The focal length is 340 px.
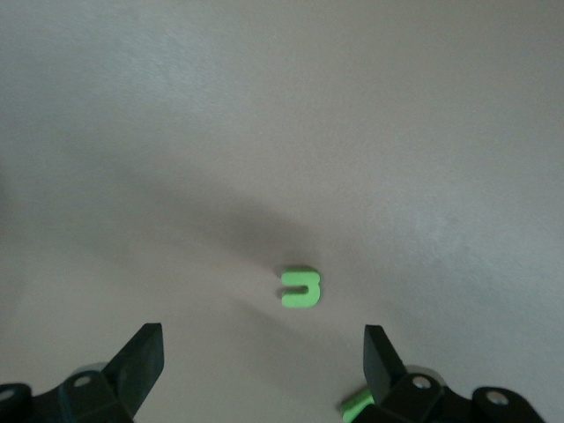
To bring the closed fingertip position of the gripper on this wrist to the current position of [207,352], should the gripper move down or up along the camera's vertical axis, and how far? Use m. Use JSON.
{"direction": "down", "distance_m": 0.029}

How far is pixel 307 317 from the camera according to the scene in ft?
0.730

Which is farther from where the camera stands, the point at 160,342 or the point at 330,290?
the point at 330,290

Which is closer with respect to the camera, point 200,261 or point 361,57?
point 361,57

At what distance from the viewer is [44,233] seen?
0.706ft

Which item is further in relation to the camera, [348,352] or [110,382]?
[348,352]

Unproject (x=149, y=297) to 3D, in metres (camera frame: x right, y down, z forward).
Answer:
(-0.088, 0.053, 0.221)

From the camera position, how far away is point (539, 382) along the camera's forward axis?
22.8 cm

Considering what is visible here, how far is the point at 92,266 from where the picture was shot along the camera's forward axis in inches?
8.60

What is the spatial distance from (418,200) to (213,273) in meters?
0.136

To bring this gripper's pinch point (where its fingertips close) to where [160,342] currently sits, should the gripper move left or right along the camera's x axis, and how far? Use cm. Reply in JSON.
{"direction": "left", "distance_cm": 4.4}

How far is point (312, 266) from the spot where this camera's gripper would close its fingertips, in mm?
67

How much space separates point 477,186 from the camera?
207mm

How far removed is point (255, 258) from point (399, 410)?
14.0cm

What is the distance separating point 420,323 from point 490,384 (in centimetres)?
6.7

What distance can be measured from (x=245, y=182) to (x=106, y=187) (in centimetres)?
8.7

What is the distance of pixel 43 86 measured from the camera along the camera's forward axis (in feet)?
0.658

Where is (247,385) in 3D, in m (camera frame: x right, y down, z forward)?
(-0.026, 0.116, 0.231)

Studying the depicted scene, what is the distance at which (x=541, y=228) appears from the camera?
0.692 ft

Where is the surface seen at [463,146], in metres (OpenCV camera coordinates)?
(0.107, -0.041, 0.203)

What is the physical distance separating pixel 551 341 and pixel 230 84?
0.863ft

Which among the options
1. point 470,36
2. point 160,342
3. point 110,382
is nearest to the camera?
point 110,382

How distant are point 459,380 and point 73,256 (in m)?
0.268

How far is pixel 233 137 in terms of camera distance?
20.4cm

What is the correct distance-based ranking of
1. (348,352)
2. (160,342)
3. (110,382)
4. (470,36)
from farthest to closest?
1. (348,352)
2. (470,36)
3. (160,342)
4. (110,382)

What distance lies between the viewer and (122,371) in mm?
115

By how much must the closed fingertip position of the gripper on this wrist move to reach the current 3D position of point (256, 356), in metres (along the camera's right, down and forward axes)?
(-0.008, 0.032, 0.063)
